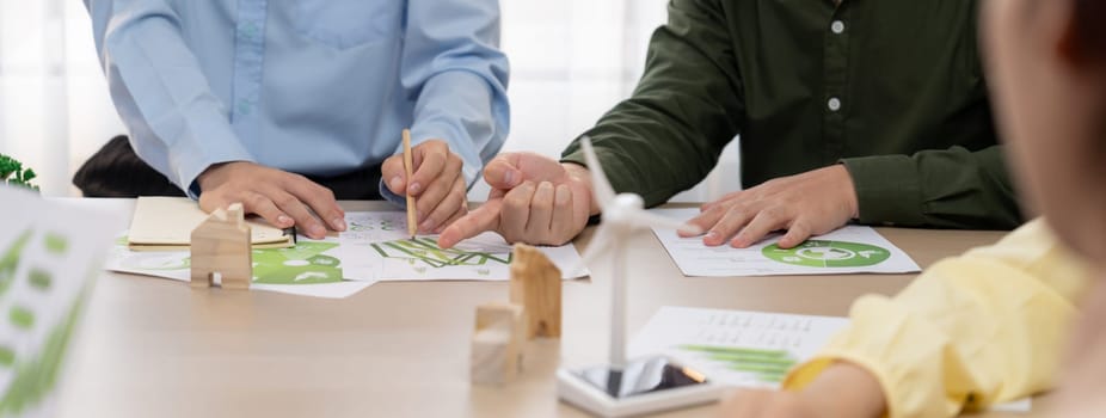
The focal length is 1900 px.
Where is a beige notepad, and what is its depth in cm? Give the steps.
Location: (182, 222)
Endpoints: (130, 221), (294, 237)
Size in the image = sqrt((294 - 130)^2 + (237 - 221)^2) = 165 px
Real size: about 17.0 cm
Distance from the camera = focal length * real size / size in the image = 1900 * 17.0 / 165 = 195.8 cm
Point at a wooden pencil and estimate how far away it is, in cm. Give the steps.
Location: (407, 183)
Endpoints: (406, 129), (412, 237)
Size in the image = sqrt((412 - 406)^2 + (237 - 129)^2) = 108 px
Real size: about 11.2 cm
Distance from the camera = focal length * real size / size in the image = 1900 * 11.2 / 108 = 197.0 cm
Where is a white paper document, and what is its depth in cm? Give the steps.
Location: (747, 345)
Endpoints: (643, 331), (1030, 399)
Size in the image = sqrt((1030 - 643)^2 + (399 - 331)^2) = 393 px
Real size: about 33.1 cm
Distance from the camera = focal length * real size / size in the image = 1900 * 33.1 / 393 = 160.0 cm
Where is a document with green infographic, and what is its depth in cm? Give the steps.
Location: (786, 260)
Endpoints: (664, 249), (913, 260)
Size in the image = sqrt((913 - 664)^2 + (260 - 249)^2) = 249 px
Real size: about 24.8 cm
Distance from the camera = focal length * real size / size in the image = 1900 * 24.8 / 249 = 189.2 cm
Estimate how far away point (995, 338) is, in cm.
149.0
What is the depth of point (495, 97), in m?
2.395
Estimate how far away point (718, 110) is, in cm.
237.2
